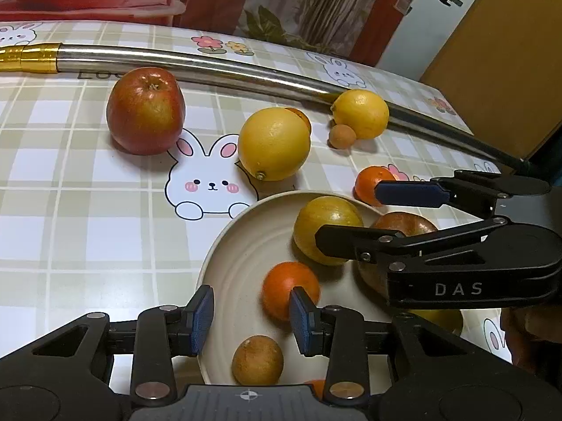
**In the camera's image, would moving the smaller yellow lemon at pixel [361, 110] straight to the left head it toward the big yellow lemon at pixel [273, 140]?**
Yes.

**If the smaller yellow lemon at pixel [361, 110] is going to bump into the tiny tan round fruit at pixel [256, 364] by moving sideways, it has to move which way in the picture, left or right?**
Left.

